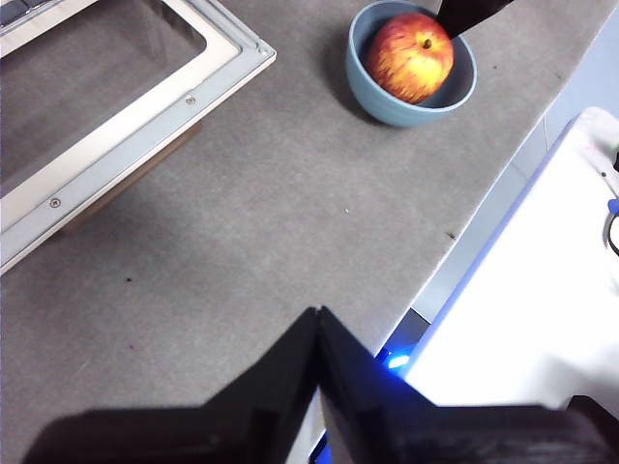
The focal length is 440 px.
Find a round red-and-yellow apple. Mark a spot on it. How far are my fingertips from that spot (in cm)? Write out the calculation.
Where the fingertips would meet: at (320, 338), depth ≈ 12.3 cm
Round red-and-yellow apple: at (409, 62), depth ≈ 36.4 cm
Forward = object depth - fingertip depth = 36.4 - 12.3 = 24.1 cm
Right of the fingertips ≈ 7.6 cm
Down from the fingertips ≈ -17.1 cm
Straight-line distance = √(forward² + right² + down²) = √(24.1² + 7.6² + (-17.1)²) = 30.5 cm
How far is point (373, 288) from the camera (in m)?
0.372
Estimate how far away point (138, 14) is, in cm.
40.3
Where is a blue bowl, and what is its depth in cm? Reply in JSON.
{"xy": [388, 108], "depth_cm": 38.0}
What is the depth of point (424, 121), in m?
0.401
